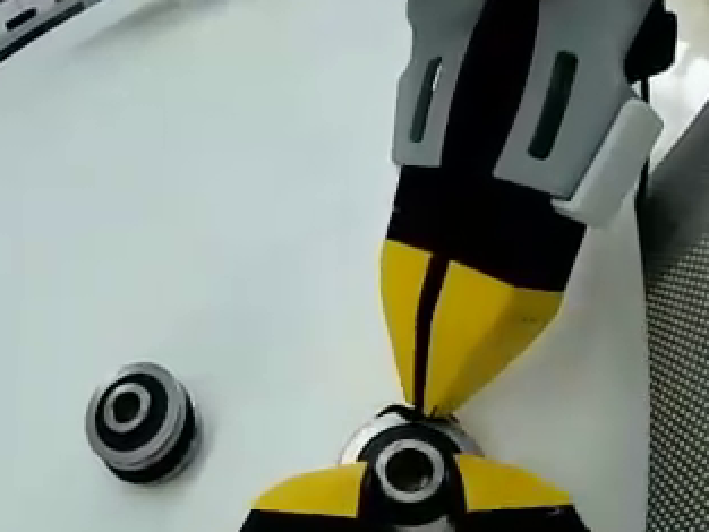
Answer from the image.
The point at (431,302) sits 0.128 m from the camera.
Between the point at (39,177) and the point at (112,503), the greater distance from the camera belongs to the point at (39,177).
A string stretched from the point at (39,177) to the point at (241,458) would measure 0.314 m.
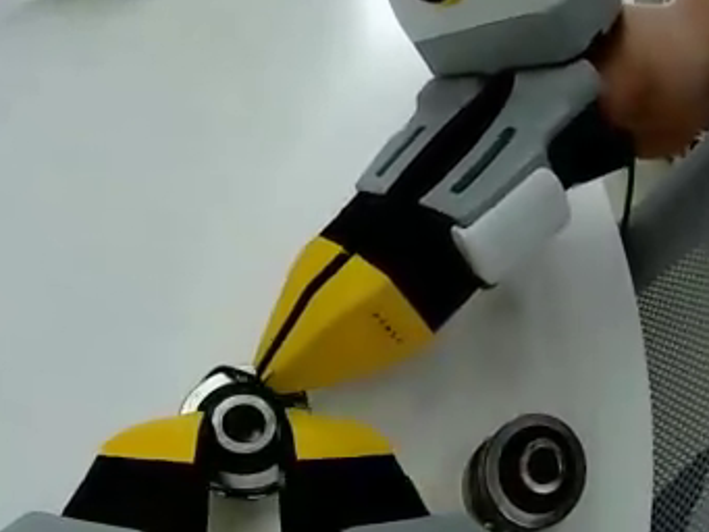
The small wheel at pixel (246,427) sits 0.128 m from the camera.
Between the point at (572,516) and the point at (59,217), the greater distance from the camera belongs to the point at (59,217).
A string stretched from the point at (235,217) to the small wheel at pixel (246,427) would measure 0.113 m.
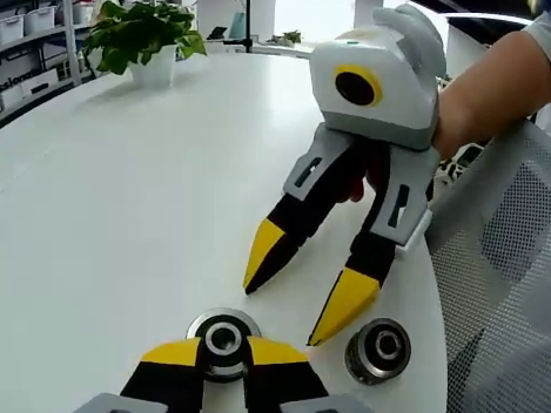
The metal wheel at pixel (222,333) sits 0.119 m from the camera.
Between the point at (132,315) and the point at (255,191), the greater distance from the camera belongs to the point at (255,191).
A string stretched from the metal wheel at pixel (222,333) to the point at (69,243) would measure 0.168 m.
